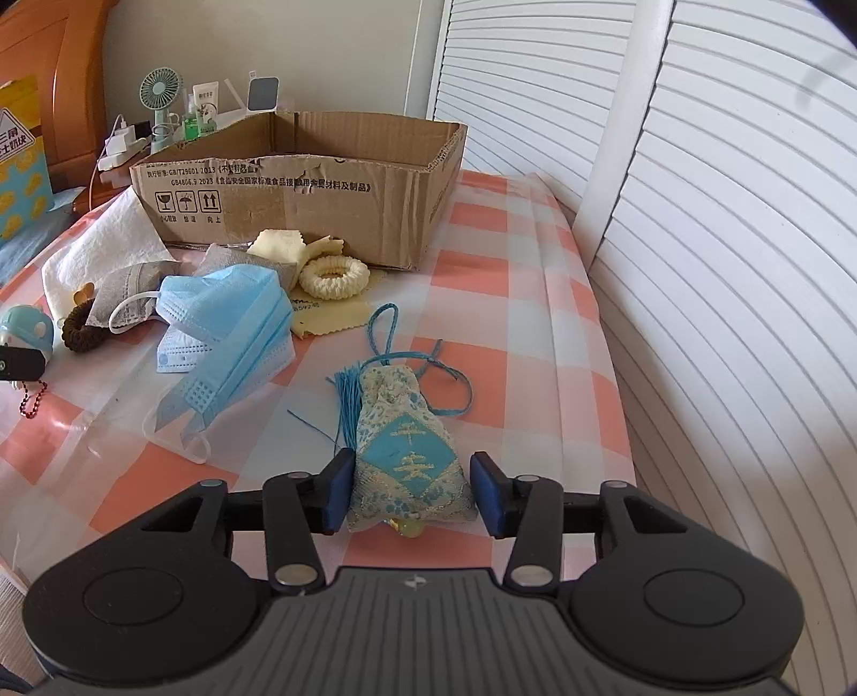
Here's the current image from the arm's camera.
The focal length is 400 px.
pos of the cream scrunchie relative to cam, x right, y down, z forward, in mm -42, -54, 248
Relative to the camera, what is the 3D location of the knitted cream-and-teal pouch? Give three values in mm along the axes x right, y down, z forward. -3, 35, 128
